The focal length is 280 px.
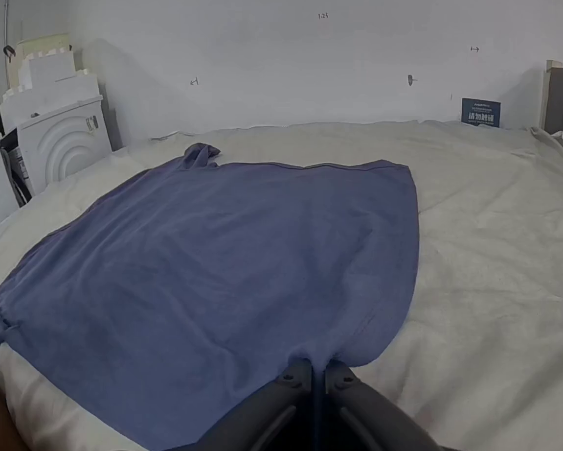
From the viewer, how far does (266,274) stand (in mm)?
270

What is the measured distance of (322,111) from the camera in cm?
111.1

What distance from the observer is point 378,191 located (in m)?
0.38

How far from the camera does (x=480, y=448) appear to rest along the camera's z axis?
98 millimetres

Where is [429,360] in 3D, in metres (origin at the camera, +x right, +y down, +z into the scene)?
(0.103, 0.096, 0.163)

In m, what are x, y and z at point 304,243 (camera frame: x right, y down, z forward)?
(0.024, 0.020, 0.301)

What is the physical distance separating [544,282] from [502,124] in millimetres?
1055

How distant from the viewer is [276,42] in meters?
1.02

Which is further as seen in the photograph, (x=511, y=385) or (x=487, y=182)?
(x=487, y=182)

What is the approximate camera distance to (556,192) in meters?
0.32

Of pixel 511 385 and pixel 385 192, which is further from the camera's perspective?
pixel 385 192

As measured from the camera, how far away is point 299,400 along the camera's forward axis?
2.99 inches

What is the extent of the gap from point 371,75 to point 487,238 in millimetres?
948

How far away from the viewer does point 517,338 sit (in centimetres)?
15.3

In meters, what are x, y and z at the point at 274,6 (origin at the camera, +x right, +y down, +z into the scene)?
(-0.063, -0.919, 0.944)

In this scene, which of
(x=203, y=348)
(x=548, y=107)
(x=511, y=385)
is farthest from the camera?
(x=548, y=107)

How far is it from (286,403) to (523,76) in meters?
1.35

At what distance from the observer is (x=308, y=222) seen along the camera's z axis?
33.3 centimetres

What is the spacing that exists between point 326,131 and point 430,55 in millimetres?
585

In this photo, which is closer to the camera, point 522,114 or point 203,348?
point 203,348

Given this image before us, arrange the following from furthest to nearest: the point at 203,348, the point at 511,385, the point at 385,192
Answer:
1. the point at 385,192
2. the point at 203,348
3. the point at 511,385

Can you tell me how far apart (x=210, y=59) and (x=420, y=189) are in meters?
1.18

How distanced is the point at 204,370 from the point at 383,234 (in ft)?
0.73
